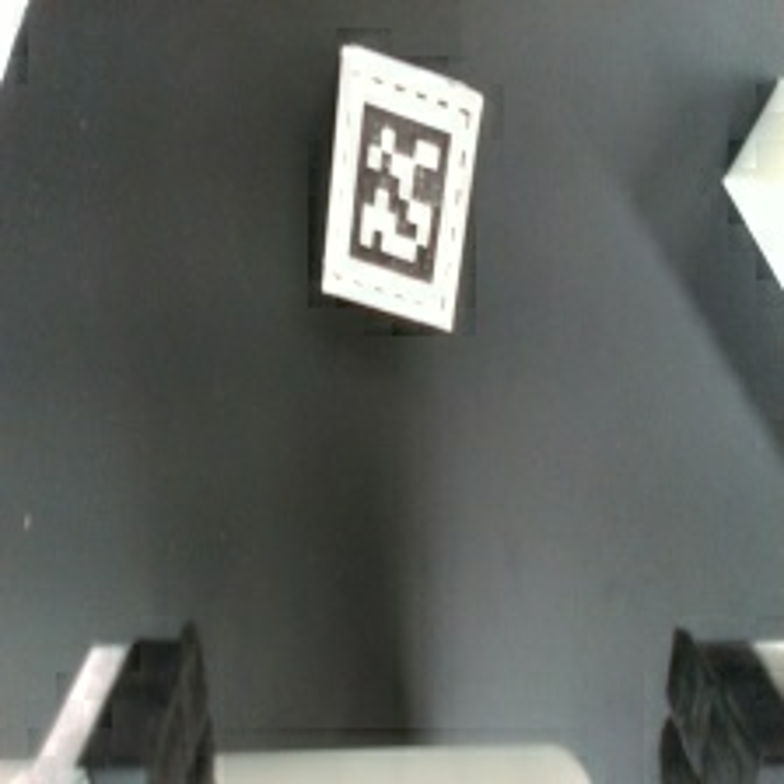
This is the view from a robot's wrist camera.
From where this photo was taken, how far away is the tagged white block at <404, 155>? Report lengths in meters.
0.123 m
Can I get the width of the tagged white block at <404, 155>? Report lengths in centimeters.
3.0 cm
